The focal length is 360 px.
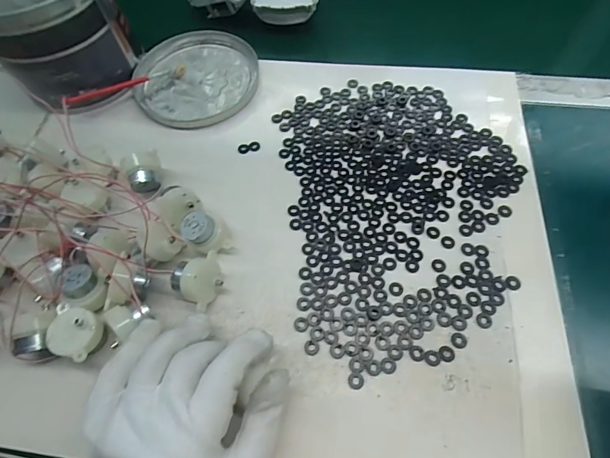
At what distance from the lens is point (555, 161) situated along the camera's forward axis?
1.050ft

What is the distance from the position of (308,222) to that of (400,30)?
835 mm

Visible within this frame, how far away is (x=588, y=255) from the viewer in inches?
11.08

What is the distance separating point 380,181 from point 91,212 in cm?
24.5

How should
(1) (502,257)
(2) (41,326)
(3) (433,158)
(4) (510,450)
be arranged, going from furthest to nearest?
(3) (433,158) > (1) (502,257) > (2) (41,326) > (4) (510,450)

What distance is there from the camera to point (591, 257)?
0.281m

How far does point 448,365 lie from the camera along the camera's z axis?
0.807ft

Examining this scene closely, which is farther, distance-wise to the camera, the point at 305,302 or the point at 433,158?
the point at 433,158

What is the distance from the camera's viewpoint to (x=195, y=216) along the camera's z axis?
277 mm

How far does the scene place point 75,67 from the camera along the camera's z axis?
341 millimetres

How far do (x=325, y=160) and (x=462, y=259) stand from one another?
0.473 feet

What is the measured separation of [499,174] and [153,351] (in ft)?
0.996

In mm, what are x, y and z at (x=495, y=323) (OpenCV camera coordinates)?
(135, 67, 258)

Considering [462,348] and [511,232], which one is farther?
[511,232]

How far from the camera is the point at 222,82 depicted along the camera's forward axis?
38.8 cm

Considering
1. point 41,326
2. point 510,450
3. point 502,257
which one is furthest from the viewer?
point 502,257

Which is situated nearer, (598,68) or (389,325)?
(389,325)

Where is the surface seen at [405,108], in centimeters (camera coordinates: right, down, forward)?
(9.9, -11.8, 35.5)

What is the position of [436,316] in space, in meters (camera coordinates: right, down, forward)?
(0.095, 0.063, 0.262)

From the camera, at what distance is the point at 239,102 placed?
37.5cm

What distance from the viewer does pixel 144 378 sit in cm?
21.2

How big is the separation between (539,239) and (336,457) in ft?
0.731

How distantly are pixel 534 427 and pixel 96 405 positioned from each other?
0.267 metres
